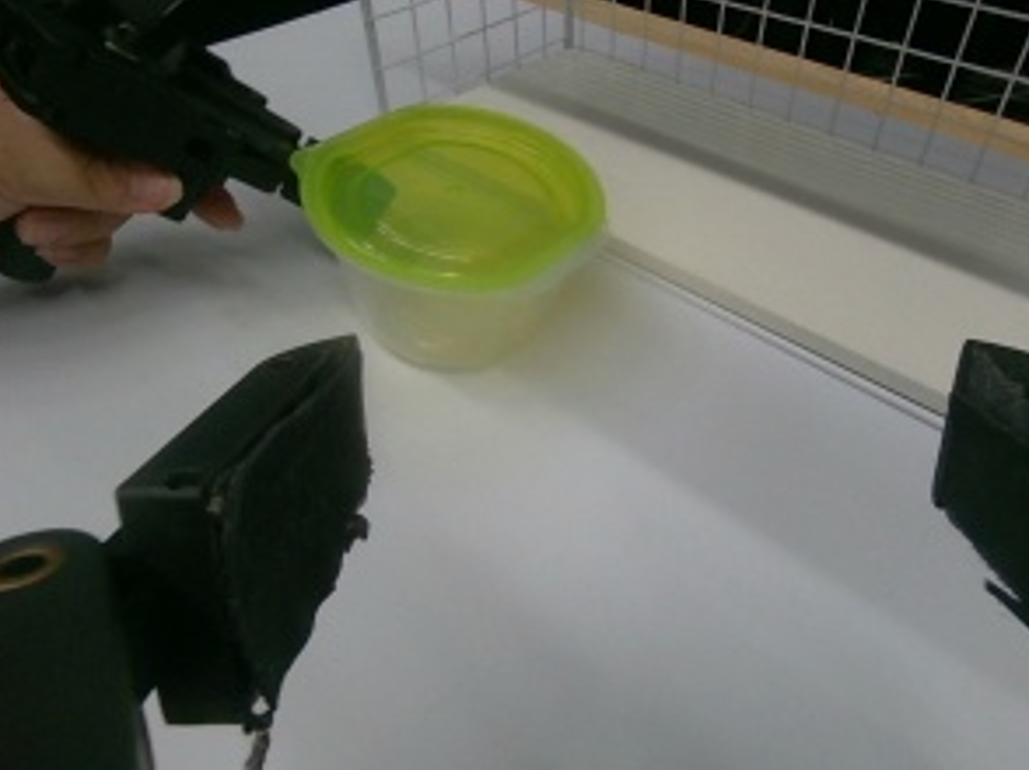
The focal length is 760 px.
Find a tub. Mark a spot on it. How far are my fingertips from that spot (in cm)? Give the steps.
Where the fingertips would meet: at (636, 393), depth ≈ 11.2 cm
Tub: at (453, 229), depth ≈ 29.0 cm
Ahead = object depth − fingertip depth = 29.0 − 11.2 = 17.8 cm
Right of the fingertips ≈ -5.6 cm
Down from the fingertips ≈ -5.2 cm
Straight-line distance = √(ahead² + right² + down²) = √(17.8² + (-5.6)² + (-5.2)²) = 19.4 cm
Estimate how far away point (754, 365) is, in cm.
30.0
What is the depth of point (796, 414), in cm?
28.1
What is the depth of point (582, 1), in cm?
60.4
